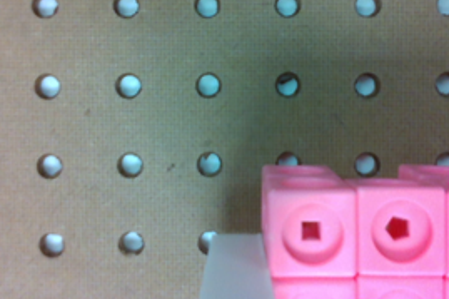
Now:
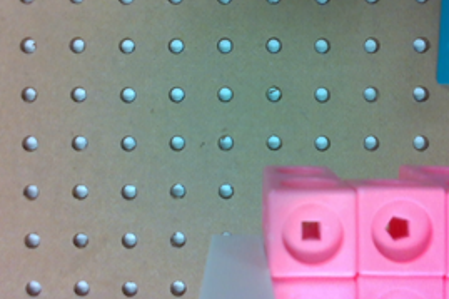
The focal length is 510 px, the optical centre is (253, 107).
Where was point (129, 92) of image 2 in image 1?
[51, 82]
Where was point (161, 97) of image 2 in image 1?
[102, 90]
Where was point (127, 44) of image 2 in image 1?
[47, 3]
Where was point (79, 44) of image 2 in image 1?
out of view
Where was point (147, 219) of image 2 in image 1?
[81, 290]
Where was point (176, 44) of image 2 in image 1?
[127, 3]
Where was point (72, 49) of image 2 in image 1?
out of view
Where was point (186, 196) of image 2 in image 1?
[144, 251]
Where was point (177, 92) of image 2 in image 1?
[130, 82]
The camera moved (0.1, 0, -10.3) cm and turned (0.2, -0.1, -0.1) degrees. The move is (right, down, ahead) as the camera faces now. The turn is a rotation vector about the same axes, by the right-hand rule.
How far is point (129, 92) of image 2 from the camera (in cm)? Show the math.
In image 1: (51, 82)
Lens distortion: small
Corrected for the turn = (51, 82) rotated by (-0.2, 0.1, 0.1) degrees = (52, 83)
Shift in x = 52 - 129 = -77 px
Pixels from centre = 52 - 253 = -201 px
Depth = (focal length · move right - pixels from centre · move ahead) / shift = (510 · 0.1 - (-201) · (-10.3)) / (-77) = (51 - 2070.3) / (-77) = -2019.3 / (-77) = 26.2 cm
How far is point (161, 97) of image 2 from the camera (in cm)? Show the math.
In image 1: (102, 90)
Lens distortion: small
Corrected for the turn = (102, 90) rotated by (-0.2, 0.1, 0.1) degrees = (103, 92)
Shift in x = 103 - 161 = -58 px
Pixels from centre = 103 - 253 = -150 px
Depth = (focal length · move right - pixels from centre · move ahead) / shift = (510 · 0.1 - (-150) · (-10.3)) / (-58) = (51 - 1545) / (-58) = -1494 / (-58) = 25.8 cm
